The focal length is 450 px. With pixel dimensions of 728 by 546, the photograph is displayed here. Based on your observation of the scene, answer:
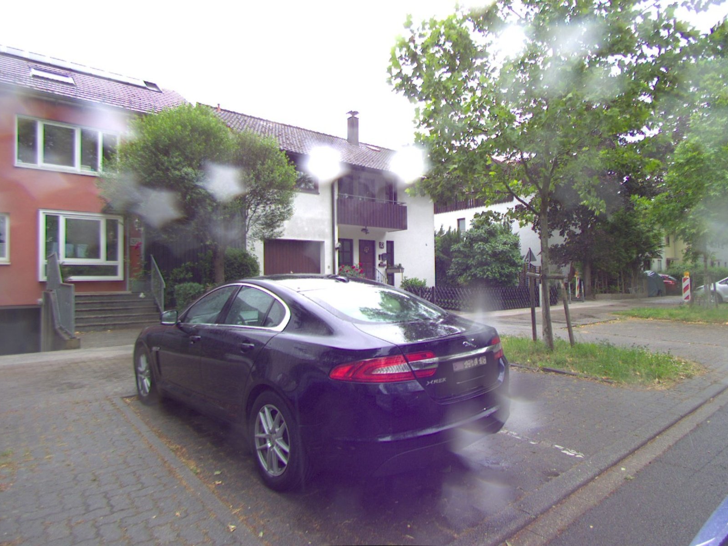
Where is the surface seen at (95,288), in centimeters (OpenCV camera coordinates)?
(-855, 48, 1480)

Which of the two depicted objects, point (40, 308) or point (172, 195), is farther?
point (40, 308)

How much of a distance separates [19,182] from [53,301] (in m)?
4.58

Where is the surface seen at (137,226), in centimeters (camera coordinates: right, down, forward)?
(-663, -131, 1354)

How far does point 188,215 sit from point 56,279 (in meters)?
4.05

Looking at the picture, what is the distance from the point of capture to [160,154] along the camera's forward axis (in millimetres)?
11105

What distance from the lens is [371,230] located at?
66.4 feet

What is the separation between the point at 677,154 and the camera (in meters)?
15.1

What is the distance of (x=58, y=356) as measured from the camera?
26.6 ft

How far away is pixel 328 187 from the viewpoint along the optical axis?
684 inches

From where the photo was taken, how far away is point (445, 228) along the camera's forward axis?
31.7m

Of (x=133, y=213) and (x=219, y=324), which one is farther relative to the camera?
(x=133, y=213)

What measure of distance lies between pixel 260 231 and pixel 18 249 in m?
7.04

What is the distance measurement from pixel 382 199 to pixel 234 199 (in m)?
10.7

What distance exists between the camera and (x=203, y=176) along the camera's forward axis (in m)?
10.6

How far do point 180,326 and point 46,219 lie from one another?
477 inches

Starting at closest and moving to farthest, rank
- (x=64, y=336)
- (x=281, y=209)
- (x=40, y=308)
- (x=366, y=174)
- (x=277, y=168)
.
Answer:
(x=64, y=336), (x=277, y=168), (x=281, y=209), (x=40, y=308), (x=366, y=174)

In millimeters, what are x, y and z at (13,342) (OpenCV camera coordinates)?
(-10355, 1985, 13860)

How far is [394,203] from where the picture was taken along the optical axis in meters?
19.3

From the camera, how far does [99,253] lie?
14714 mm

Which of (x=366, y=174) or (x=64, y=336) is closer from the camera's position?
(x=64, y=336)

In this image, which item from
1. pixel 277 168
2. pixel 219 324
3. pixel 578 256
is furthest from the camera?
pixel 578 256

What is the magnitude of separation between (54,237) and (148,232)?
3.16m
